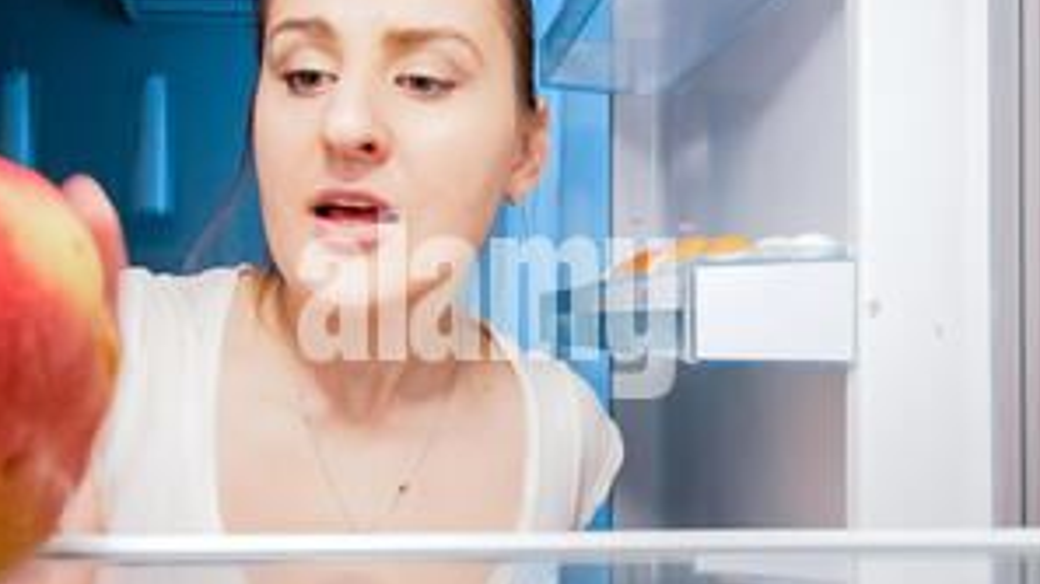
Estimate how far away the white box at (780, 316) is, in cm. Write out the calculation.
Edges: (688, 308), (855, 308)
Actual span ~ 14.7 cm
Apparent span = 855 - 688 = 167 px
Focal length ~ 710 px
Distance from the camera = focal length * actual span / apparent span = 710 * 14.7 / 167 = 62.5 cm
